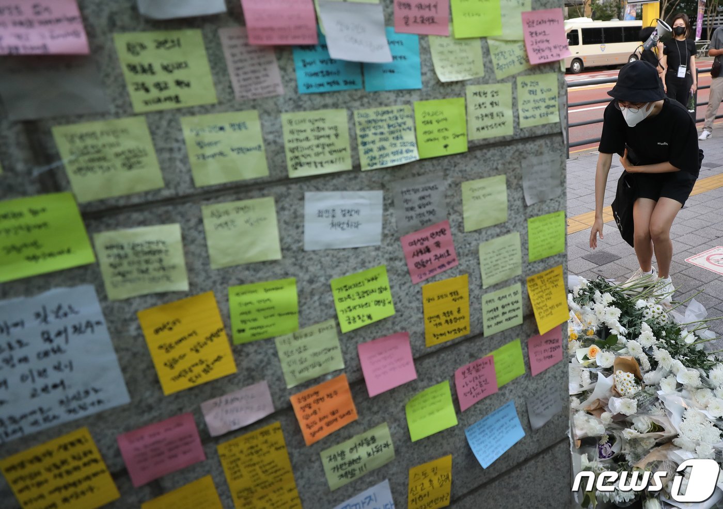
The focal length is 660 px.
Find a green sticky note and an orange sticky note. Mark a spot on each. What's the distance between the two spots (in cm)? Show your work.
Green sticky note: at (164, 69), depth ~ 72.6 cm
Orange sticky note: at (324, 409), depth ~ 90.9 cm
Offset across the image ~ 44.5 cm
Depth offset = 90.9 - 72.6 = 18.3 cm
Straight-line distance = sqrt(offset across the image**2 + depth offset**2) = sqrt(44.5**2 + 18.3**2) = 48.1 cm
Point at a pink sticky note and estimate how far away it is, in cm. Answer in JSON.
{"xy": [160, 448], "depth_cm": 80.4}
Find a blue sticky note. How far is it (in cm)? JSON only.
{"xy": [324, 69], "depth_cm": 81.3}
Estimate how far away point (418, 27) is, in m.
0.87
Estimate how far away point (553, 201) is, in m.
1.09
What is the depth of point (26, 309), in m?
0.71
